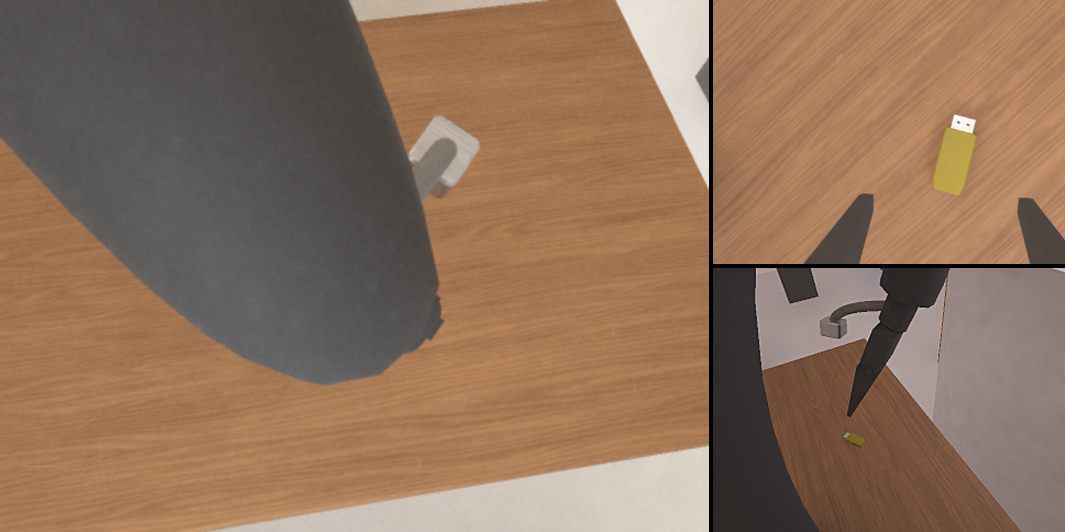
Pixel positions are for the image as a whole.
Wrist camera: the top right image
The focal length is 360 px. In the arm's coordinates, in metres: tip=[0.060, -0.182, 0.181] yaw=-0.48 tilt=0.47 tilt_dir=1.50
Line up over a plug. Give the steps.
Plug: pixel (955, 156)
Where the gripper would land: (975, 178)
Gap right in the picture ≈ -0.012 m
Gap up in the picture ≈ 0.014 m
Picture right, in the arm's axes = (cos(yaw), sin(yaw)) = (cos(-0.48), sin(-0.48)) = (0.887, -0.462)
Picture up, in the arm's axes = (-sin(yaw), cos(yaw)) = (0.462, 0.887)
Move = gap right · picture right + gap up · picture up = -0.012 · (0.887, -0.462) + 0.014 · (0.462, 0.887) = (-0.004, 0.018) m
New position = tip + move = (0.060, -0.182) + (-0.004, 0.018) = (0.056, -0.164) m
Length of the move = √((-0.004)² + 0.018²) = 0.018 m
Lined up already (within 0.02 m)? 0.018 < 0.02, so yes
